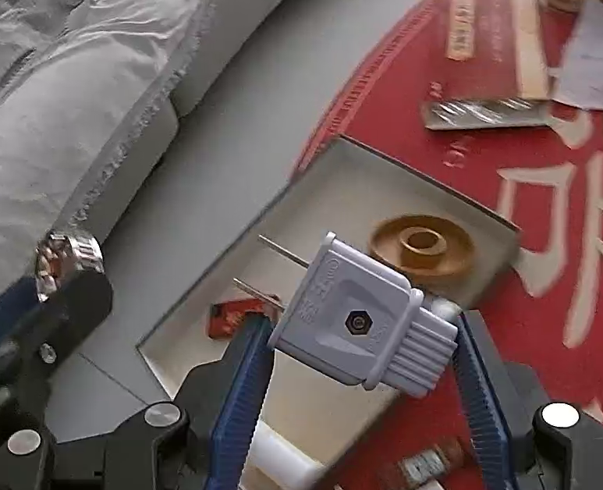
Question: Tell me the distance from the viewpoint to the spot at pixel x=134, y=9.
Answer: 96.7 cm

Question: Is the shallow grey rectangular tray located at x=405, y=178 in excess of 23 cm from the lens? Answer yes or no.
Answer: Yes

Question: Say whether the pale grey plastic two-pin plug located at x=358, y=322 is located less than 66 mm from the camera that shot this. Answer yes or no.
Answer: No

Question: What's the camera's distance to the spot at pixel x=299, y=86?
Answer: 130.7 cm

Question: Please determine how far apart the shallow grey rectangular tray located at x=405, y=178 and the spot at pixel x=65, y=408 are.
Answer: 102.8 cm

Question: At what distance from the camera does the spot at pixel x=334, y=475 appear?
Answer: 32.9 cm

